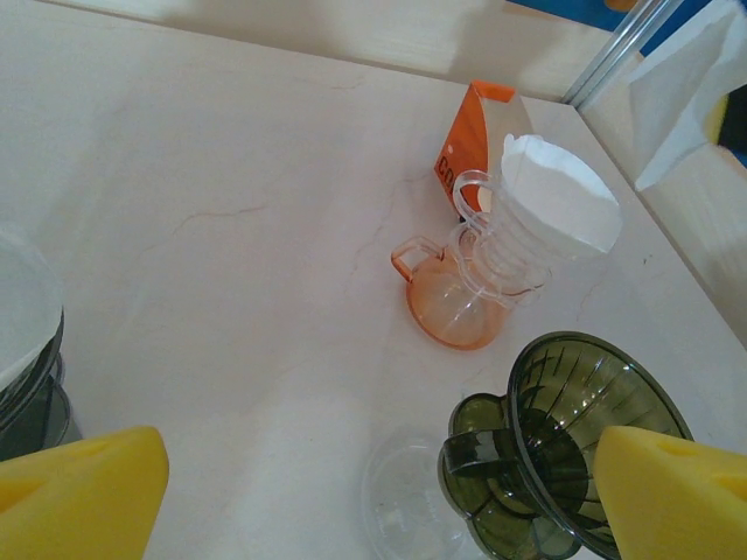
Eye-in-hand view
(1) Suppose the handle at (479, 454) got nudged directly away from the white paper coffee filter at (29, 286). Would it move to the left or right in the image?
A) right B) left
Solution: A
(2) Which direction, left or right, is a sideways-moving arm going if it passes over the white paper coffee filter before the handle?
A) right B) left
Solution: A
